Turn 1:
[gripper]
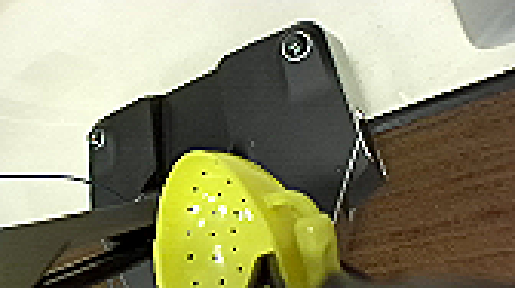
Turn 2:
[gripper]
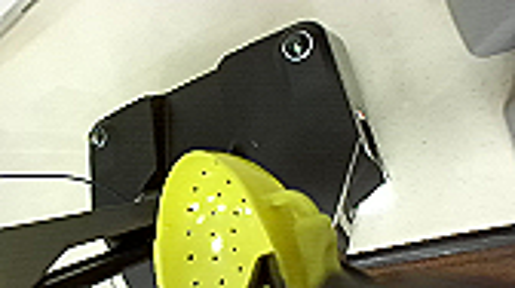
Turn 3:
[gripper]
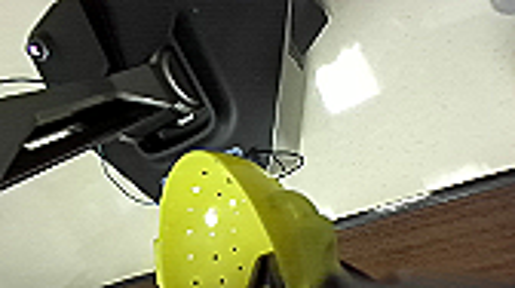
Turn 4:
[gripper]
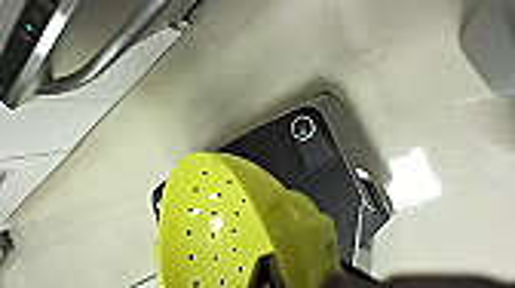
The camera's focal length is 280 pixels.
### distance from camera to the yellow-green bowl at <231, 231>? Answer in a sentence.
I'd say 19.0 cm.

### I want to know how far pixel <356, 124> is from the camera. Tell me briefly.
Depth: 84.9 cm.

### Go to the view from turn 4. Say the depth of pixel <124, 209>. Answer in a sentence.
I'd estimate 144.3 cm.

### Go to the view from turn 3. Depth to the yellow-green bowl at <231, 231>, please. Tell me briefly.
18.5 cm or so.

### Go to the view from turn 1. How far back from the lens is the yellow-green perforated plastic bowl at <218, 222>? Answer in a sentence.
It's about 19.9 cm away.

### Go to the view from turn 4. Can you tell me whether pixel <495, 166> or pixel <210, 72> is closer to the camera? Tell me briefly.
Closer: pixel <495, 166>

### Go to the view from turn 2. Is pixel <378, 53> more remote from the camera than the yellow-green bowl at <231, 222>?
yes

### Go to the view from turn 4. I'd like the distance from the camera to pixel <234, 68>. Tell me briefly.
Roughly 102.9 cm.

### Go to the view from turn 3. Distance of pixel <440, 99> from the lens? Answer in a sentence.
I'd say 69.7 cm.

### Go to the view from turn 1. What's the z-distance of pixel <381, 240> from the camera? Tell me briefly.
67.2 cm or so.

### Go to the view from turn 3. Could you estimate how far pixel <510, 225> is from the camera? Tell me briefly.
Around 73.4 cm.

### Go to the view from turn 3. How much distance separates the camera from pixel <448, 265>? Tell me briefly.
Roughly 82.5 cm from the viewpoint.

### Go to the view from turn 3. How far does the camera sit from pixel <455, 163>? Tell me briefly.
Close to 73.3 cm.

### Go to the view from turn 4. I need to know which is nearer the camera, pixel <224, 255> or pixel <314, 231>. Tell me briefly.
Should be pixel <314, 231>.

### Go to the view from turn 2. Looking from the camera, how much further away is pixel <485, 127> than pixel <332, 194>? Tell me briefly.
Close to 19.5 cm.

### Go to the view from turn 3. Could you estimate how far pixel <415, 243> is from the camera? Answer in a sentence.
Pixel <415, 243> sits about 83.3 cm away.

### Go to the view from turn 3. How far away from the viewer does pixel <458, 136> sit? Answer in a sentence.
The depth is 71.2 cm.

